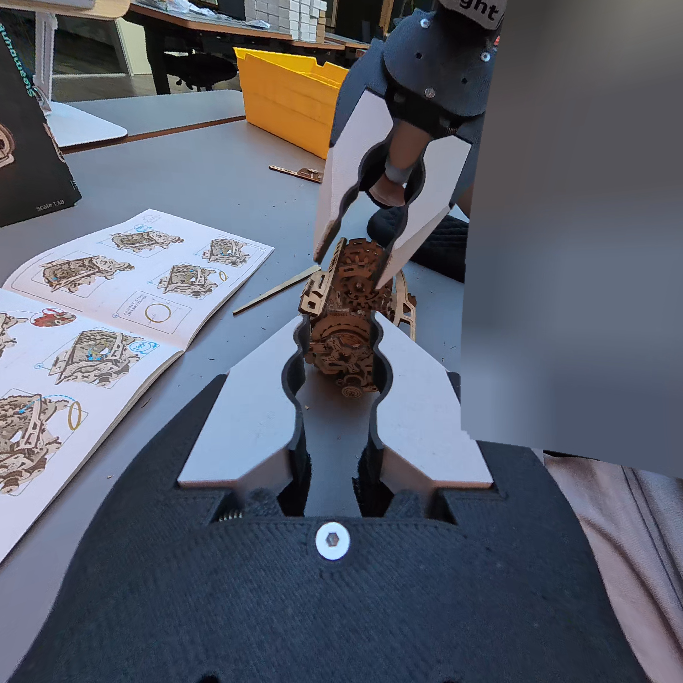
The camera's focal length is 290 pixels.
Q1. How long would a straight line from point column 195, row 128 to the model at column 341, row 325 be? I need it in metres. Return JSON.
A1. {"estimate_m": 0.562}

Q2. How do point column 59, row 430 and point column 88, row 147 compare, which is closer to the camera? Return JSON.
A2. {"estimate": "point column 59, row 430"}

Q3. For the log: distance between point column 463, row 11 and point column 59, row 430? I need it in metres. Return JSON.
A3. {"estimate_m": 0.318}

